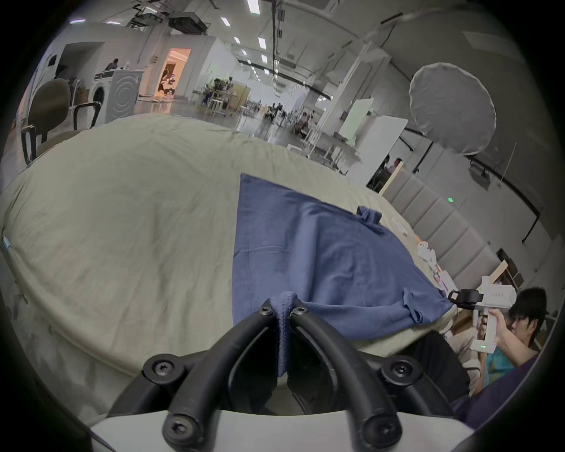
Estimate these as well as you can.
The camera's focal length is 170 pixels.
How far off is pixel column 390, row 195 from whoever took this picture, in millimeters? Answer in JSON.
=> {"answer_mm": 1249}
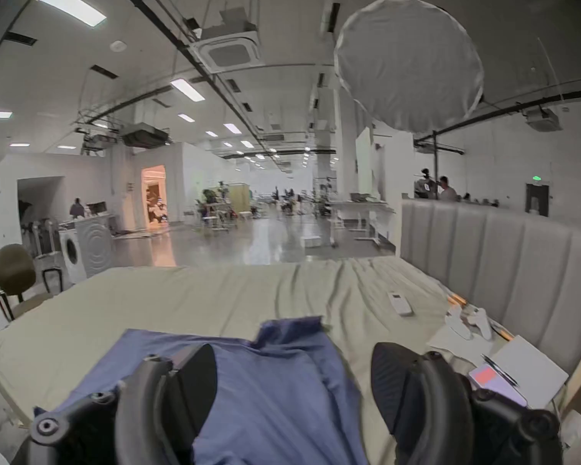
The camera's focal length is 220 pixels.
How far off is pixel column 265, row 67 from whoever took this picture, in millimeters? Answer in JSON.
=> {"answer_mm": 5718}
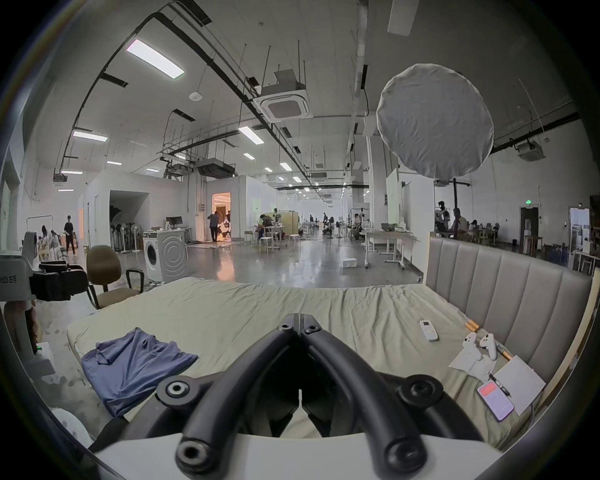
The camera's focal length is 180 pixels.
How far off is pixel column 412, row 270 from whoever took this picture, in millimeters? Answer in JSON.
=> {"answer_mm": 2964}
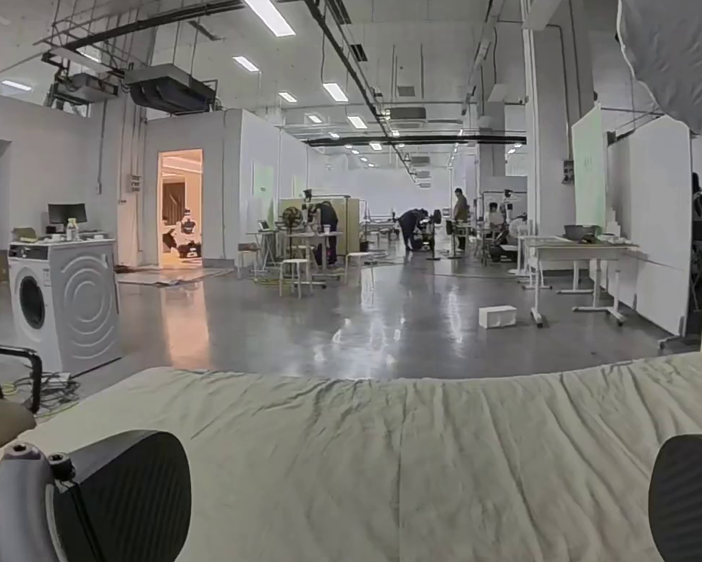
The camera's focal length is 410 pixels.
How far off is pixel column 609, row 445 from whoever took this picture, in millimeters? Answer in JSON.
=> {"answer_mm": 725}
